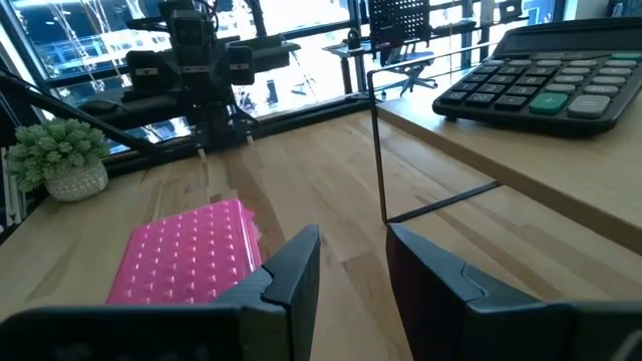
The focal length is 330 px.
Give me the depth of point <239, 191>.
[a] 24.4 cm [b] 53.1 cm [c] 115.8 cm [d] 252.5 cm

[b] 53.1 cm

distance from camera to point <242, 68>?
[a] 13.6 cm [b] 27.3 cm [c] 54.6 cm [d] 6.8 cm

[c] 54.6 cm

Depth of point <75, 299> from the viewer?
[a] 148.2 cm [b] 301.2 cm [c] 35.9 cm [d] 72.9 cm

[c] 35.9 cm

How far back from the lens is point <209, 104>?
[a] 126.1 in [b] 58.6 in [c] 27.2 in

[c] 27.2 in

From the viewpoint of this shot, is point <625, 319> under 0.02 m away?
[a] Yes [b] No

[b] No

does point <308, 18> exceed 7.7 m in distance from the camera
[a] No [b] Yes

[a] No

